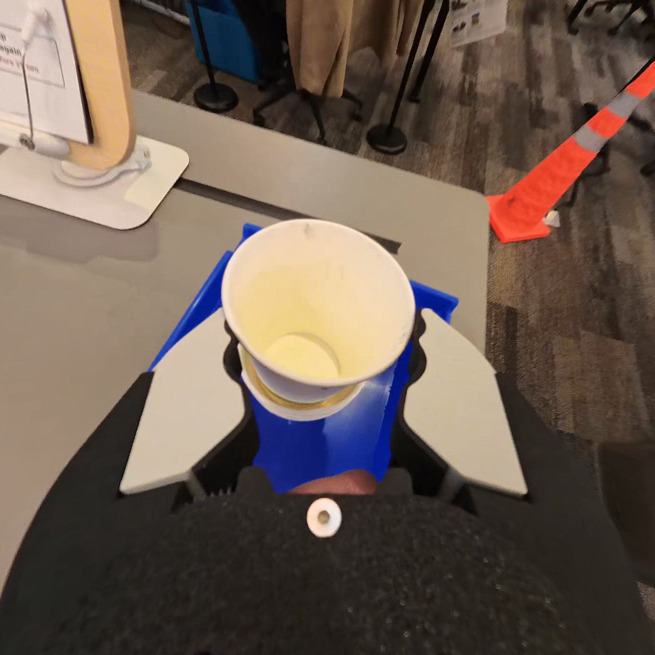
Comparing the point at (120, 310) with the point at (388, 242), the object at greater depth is the point at (388, 242).
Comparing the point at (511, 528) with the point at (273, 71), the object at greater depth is the point at (273, 71).
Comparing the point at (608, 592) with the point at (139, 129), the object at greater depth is the point at (139, 129).
